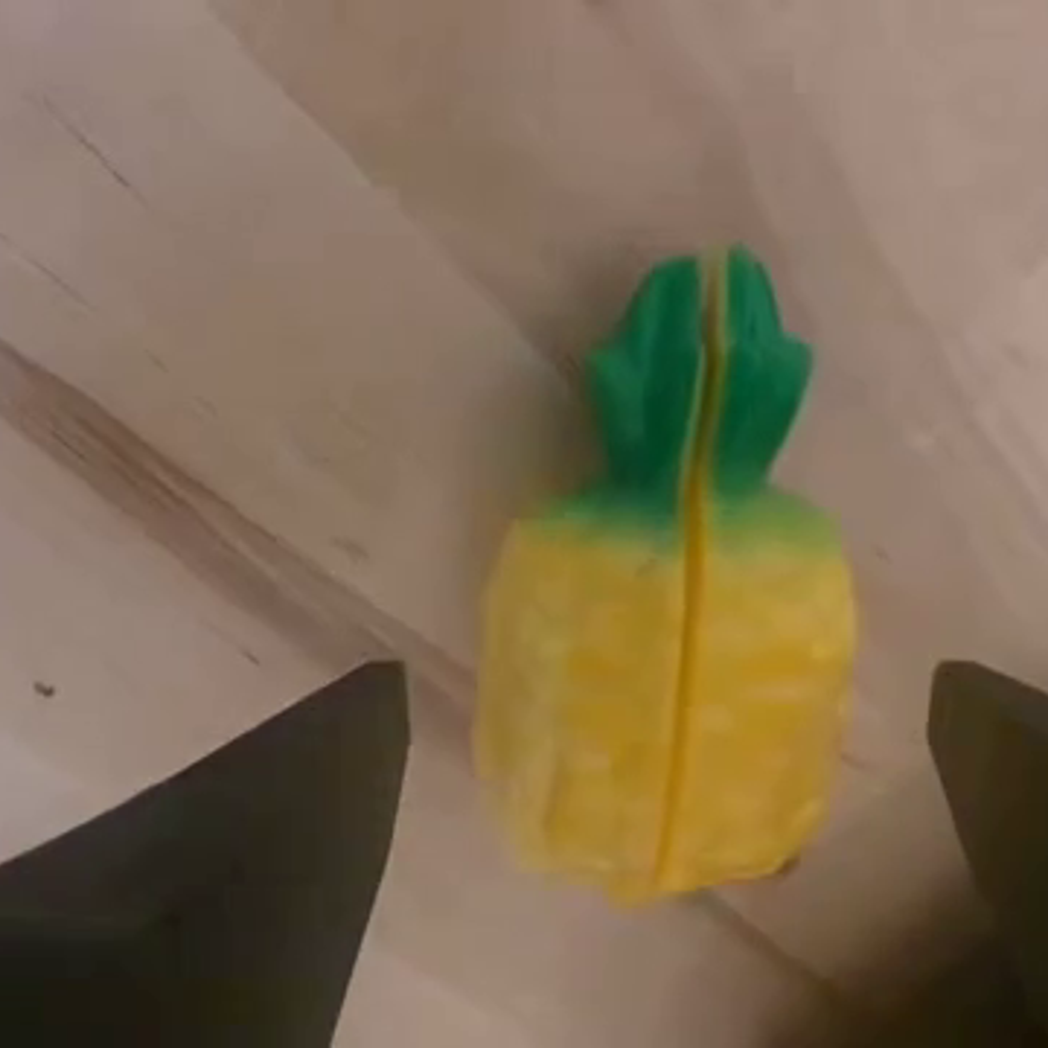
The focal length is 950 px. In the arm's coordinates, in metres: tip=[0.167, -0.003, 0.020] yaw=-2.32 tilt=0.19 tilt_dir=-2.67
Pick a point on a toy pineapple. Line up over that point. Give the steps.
Toy pineapple: pixel (671, 601)
Where the gripper would land: (686, 688)
Gap right in the picture ≈ -0.002 m
Gap up in the picture ≈ 0.011 m
Picture right, in the arm's axes = (cos(yaw), sin(yaw)) = (cos(-2.32), sin(-2.32)) = (-0.681, -0.732)
Picture up, in the arm's axes = (-sin(yaw), cos(yaw)) = (0.732, -0.681)
Move = gap right × picture right + gap up × picture up = -0.002 × (-0.681, -0.732) + 0.011 × (0.732, -0.681) = (0.009, -0.006) m
Goal = tip + move = (0.167, -0.003) + (0.009, -0.006) = (0.176, -0.009) m
Length of the move = √(0.009² + (-0.006)²) = 0.011 m
Lined up to begin with (within 0.02 m)? 0.011 < 0.02, so yes
